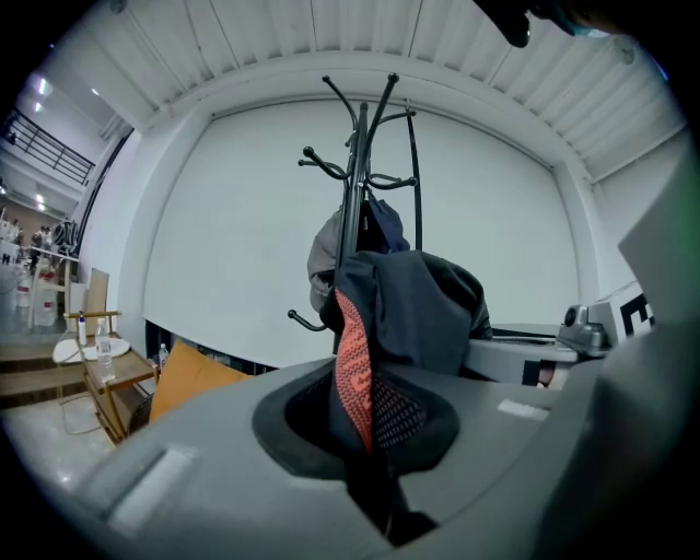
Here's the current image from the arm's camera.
Q1. Distance from camera to the surface at (230, 175): does it exceed 200 cm? Yes or no?
A1. No

Q2. Checking: how far is the surface at (422, 319) from my camera right now (cm)?
A2. 10.3 cm from the camera.

Q3. Depth of the surface at (380, 175) from the viewer (cm)?
A3. It's 43.2 cm away.

Q4. Which one is closer to the lens, the surface at (230, 220) or the surface at (298, 318), in this image?
A4. The surface at (298, 318) is nearer.

Q5. camera distance: the surface at (427, 148) less than the surface at (451, 340)? Yes or no?
A5. No

Q6. What's the distance between the surface at (422, 319) and the surface at (451, 340) (cm)?
A6. Around 3.1 cm.

